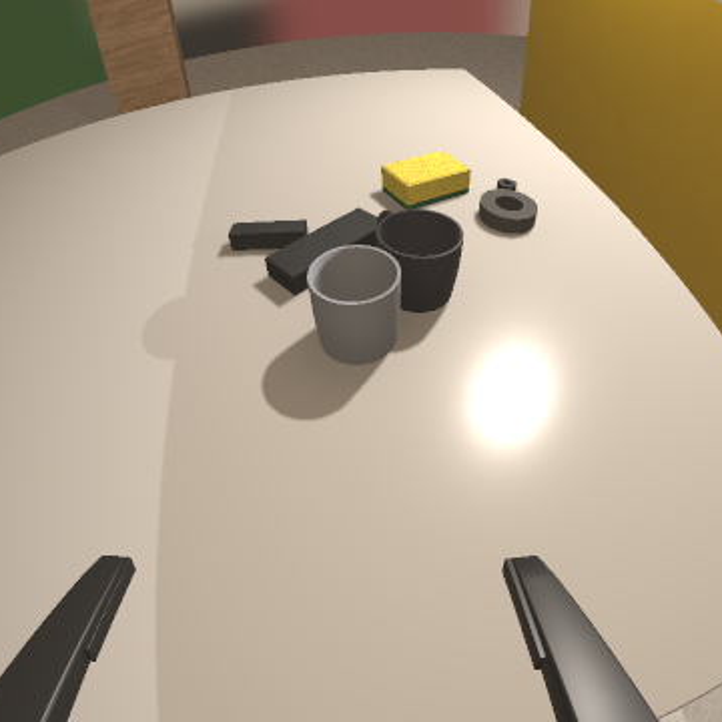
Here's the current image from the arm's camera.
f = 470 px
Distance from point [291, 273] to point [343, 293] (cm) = 5
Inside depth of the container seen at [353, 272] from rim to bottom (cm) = 6
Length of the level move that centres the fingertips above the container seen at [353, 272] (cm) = 24
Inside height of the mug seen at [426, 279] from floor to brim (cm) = 6
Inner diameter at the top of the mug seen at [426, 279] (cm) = 7
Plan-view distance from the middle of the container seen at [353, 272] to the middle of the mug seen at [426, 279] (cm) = 8
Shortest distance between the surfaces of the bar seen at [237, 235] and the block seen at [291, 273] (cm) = 1
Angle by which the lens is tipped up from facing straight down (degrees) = 40
